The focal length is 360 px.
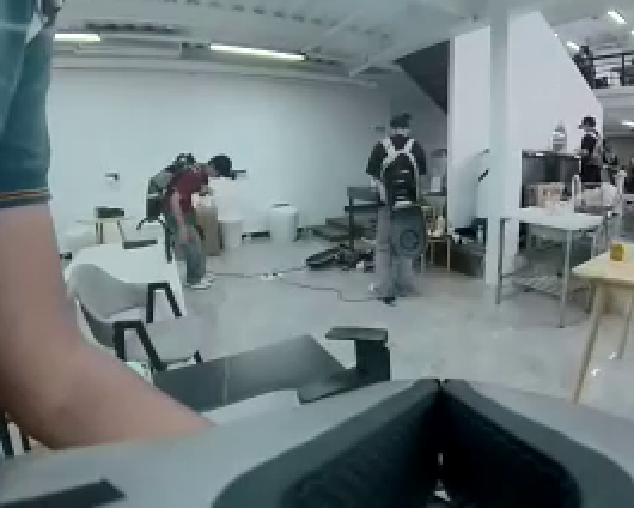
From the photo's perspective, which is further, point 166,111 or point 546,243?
point 166,111

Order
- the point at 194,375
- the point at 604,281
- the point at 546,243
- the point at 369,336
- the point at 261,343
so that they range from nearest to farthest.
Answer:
1. the point at 369,336
2. the point at 194,375
3. the point at 604,281
4. the point at 261,343
5. the point at 546,243

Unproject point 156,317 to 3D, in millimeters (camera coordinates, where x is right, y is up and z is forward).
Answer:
(-920, -362, 2146)

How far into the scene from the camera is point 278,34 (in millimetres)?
4130

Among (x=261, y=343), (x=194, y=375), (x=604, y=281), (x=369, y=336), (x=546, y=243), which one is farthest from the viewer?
(x=546, y=243)

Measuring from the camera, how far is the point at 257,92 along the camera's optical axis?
5.088 m

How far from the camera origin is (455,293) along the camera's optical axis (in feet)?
9.929

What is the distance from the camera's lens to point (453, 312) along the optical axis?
8.784ft

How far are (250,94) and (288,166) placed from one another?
3.870 ft

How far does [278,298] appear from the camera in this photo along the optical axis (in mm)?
3393

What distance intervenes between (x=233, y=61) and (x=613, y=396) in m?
5.482

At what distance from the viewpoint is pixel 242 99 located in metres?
5.069

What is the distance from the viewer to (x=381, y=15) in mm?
3547

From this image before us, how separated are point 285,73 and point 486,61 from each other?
2.852m

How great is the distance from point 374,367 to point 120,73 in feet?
17.823

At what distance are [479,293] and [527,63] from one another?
2413mm

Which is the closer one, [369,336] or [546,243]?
[369,336]

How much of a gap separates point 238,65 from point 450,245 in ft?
12.161

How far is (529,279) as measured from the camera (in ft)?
8.502

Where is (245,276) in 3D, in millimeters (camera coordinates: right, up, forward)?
(-768, -243, 4057)

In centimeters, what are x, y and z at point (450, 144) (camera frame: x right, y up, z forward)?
(142.6, 120.5, 366.1)

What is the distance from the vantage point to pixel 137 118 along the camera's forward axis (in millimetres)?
4755

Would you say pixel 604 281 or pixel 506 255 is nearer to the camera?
pixel 604 281
